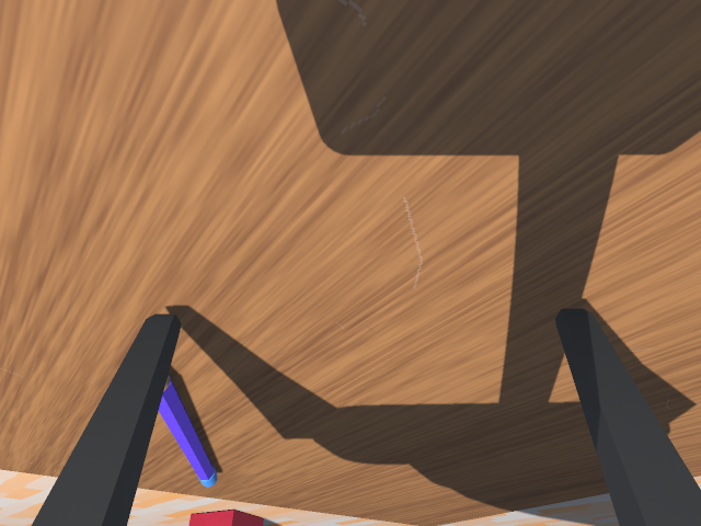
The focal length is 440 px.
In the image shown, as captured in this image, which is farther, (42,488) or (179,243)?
(42,488)

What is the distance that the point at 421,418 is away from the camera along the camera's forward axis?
0.17 metres

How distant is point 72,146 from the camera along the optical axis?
0.07m

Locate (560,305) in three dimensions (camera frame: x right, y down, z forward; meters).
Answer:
(0.051, 0.010, 0.107)

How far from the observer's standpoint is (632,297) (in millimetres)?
104

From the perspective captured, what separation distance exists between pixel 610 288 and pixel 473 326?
0.106 ft

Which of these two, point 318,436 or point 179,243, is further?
point 318,436

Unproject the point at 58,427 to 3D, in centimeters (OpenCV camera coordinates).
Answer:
(-11.3, 6.4, 17.2)

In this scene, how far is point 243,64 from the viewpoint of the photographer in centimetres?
6.0

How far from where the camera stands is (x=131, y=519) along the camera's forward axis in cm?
33.1

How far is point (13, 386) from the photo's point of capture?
14.1 cm

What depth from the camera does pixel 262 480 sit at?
0.24 meters

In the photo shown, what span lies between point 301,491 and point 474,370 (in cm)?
17.1

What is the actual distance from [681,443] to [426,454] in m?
0.11

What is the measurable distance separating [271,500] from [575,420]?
193 mm

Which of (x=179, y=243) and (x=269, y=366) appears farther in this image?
(x=269, y=366)

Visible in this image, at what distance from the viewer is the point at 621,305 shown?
10.7 centimetres
